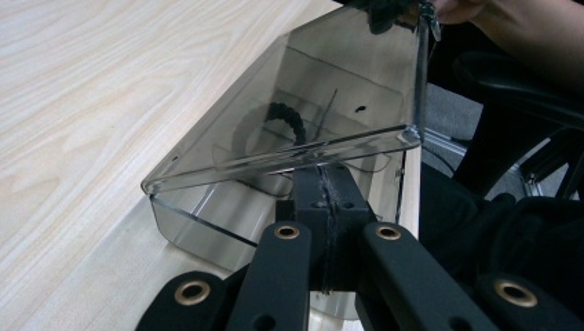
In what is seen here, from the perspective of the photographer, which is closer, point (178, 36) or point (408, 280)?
point (408, 280)

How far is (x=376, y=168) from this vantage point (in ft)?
0.82

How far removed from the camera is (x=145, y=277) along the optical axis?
0.530 ft

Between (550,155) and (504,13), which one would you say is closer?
(504,13)

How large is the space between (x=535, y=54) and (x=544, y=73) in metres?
0.03

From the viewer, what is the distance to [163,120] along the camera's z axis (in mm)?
236

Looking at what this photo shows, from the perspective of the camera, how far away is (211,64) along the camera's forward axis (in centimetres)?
29.8

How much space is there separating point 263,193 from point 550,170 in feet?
5.28

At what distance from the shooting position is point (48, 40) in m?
0.27

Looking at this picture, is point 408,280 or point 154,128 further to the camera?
point 154,128

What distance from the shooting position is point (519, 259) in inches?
11.48

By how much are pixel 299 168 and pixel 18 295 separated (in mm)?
153

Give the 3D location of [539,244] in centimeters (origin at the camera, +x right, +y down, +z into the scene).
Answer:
(25.3, 8.1, 30.4)

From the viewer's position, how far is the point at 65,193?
18.1cm

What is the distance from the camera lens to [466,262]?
1.012ft

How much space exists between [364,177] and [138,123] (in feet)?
0.60

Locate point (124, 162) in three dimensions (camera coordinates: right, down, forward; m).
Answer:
(-0.115, -0.003, 0.204)

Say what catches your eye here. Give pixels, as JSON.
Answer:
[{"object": "dark braided ring", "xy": [287, 117]}]
